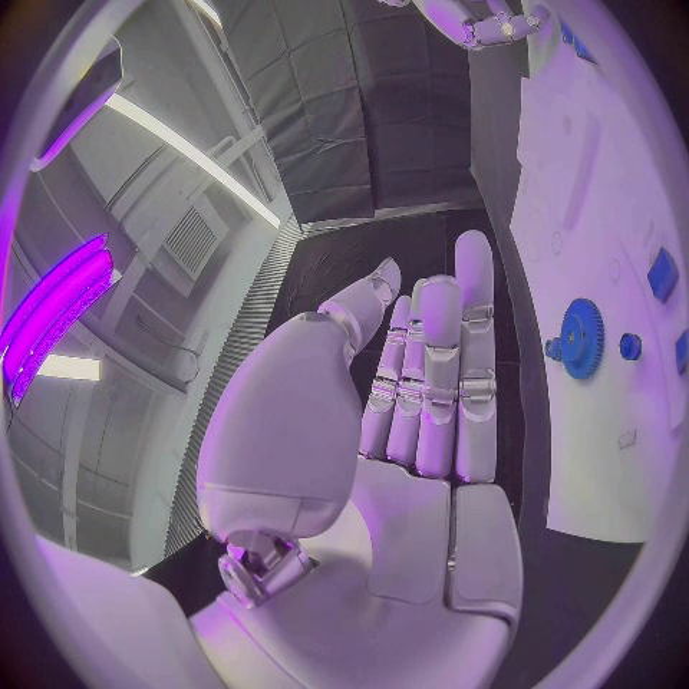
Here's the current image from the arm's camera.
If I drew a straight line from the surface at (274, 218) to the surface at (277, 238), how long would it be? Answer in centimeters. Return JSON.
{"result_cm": 23.1}
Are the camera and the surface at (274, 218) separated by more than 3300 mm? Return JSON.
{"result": false}
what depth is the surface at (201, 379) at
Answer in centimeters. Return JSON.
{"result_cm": 129.4}
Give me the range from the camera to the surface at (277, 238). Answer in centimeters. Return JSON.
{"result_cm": 169.9}
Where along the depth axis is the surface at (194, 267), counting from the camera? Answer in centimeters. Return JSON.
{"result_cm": 152.3}
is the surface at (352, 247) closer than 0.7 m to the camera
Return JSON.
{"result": false}
